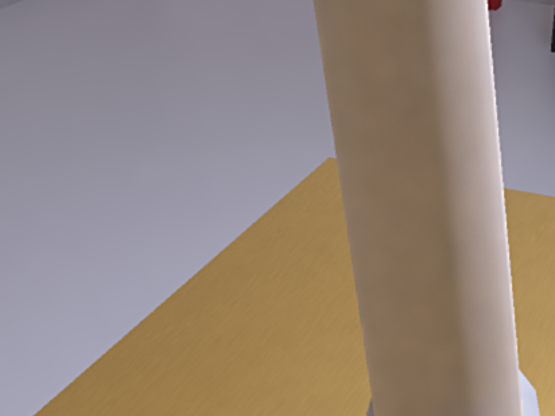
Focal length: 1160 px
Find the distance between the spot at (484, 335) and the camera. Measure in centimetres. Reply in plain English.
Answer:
Its depth is about 47.7 centimetres.
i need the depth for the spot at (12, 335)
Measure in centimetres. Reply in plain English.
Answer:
About 210.6 centimetres.
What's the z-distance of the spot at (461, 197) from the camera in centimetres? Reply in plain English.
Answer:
45.0 centimetres.
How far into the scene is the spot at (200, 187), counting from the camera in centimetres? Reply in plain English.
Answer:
About 269.8 centimetres.
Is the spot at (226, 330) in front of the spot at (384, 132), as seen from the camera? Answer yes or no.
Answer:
No
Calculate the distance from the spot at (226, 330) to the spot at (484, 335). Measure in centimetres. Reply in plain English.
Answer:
Roughly 45.6 centimetres.
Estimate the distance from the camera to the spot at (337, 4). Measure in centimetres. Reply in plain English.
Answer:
Its depth is about 42.8 centimetres.
